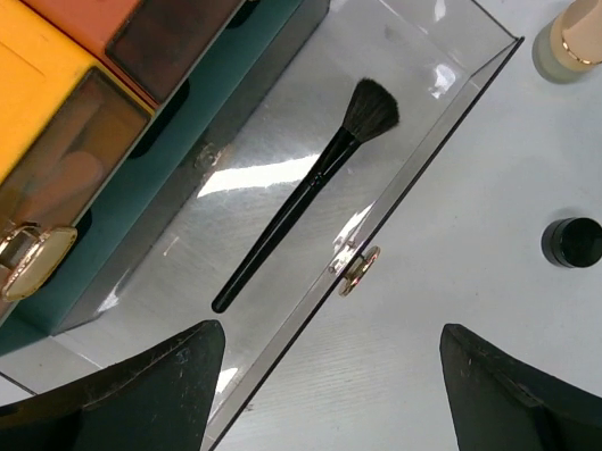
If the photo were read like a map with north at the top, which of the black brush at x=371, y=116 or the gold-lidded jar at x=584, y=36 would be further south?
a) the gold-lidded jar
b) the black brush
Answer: b
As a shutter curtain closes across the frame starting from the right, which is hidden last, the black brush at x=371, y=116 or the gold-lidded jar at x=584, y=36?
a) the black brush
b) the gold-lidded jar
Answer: a
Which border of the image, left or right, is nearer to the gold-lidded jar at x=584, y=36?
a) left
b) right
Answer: b
